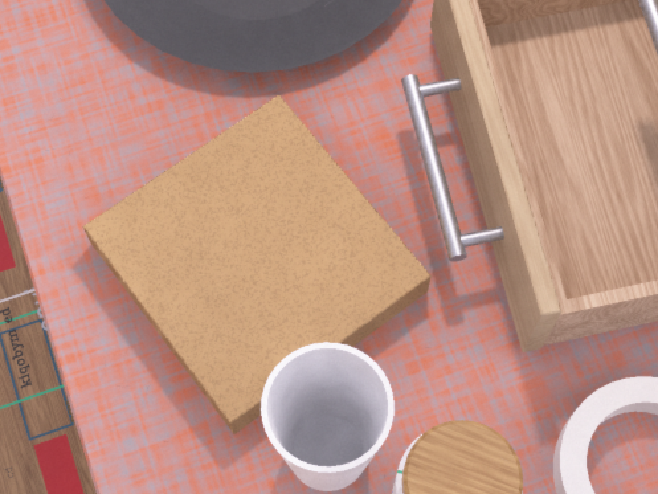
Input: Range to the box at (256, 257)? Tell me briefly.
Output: Close to 75.9 cm.
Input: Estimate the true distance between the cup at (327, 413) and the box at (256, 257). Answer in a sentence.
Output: The distance is about 10.4 cm.
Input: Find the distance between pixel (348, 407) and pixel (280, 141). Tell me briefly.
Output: Close to 17.7 cm.
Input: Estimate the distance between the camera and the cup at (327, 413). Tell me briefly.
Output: 74.8 cm or so.
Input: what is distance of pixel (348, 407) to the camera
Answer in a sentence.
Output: I'd estimate 72.7 cm.
